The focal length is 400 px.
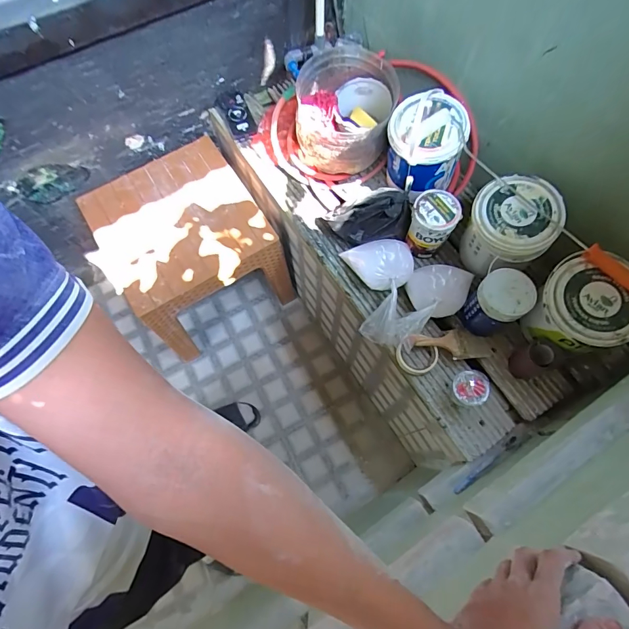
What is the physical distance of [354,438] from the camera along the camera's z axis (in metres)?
1.428

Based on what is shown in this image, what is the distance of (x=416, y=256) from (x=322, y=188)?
1.079 feet

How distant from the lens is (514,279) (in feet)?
2.721

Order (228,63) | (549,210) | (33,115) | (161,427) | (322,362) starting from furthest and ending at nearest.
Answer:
(322,362) → (228,63) → (33,115) → (549,210) → (161,427)

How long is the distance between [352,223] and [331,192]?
17.1 centimetres

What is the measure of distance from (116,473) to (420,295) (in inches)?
32.46

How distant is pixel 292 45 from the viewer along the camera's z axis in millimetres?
1147

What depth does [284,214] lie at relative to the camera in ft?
3.691

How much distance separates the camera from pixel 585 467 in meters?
0.601

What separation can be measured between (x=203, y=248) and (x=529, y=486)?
965 mm

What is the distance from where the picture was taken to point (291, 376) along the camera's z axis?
4.836 ft

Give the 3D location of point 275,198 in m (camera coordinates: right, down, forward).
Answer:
(-0.113, -0.334, 1.143)

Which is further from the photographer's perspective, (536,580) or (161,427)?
(536,580)

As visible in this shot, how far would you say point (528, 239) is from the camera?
0.818 meters

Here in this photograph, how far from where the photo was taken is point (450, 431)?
900 millimetres

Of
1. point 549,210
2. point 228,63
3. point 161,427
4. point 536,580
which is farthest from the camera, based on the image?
point 228,63

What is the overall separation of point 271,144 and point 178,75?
286mm

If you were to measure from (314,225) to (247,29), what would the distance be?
0.529 metres

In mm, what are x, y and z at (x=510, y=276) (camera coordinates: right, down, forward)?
(412, -81, 832)

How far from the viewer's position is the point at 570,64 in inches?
28.62

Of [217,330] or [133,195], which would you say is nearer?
[133,195]

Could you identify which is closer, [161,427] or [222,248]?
[161,427]

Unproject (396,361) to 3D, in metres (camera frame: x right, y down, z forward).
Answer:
(0.195, 0.112, 0.944)
